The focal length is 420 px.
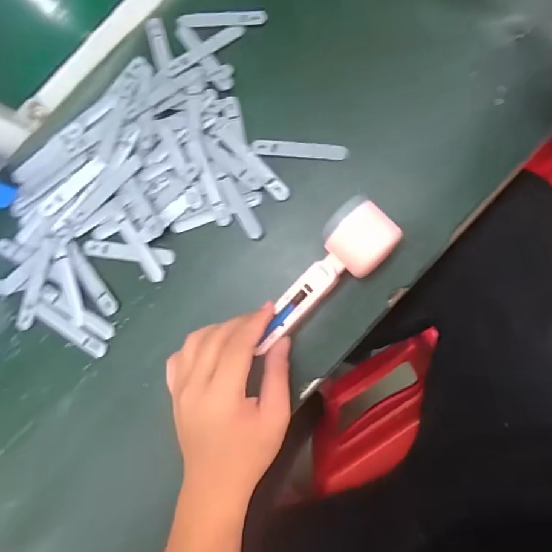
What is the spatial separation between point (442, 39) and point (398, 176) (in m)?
0.144

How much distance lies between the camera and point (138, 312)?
1.446 feet

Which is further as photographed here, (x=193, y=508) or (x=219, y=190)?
(x=219, y=190)

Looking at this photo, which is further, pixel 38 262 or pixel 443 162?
pixel 38 262

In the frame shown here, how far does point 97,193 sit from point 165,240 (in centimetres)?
9.2

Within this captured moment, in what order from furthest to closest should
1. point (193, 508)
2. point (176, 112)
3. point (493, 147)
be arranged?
point (176, 112) → point (493, 147) → point (193, 508)

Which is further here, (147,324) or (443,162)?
(147,324)

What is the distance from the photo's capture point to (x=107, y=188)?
44.6 centimetres

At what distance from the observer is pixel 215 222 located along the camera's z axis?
0.426m

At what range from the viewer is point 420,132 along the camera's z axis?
15.91 inches

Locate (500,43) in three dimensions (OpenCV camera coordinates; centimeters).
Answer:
(21.9, -22.7, 37.5)

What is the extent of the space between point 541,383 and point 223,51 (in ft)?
1.584

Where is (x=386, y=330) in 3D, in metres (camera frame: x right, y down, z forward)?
(0.137, 0.064, 0.508)

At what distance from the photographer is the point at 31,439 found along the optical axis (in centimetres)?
46.1

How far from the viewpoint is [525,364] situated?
1.434ft

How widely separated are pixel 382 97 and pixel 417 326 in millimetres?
267

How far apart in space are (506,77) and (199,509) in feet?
1.513

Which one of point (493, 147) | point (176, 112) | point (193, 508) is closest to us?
point (193, 508)

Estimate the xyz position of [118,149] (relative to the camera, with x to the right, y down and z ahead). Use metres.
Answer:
(-0.163, -0.135, 0.442)

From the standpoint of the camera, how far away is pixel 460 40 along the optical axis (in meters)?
0.388

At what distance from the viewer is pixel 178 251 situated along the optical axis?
0.433 metres

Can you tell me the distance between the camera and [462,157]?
1.275 feet

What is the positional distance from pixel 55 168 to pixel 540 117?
48.8 cm
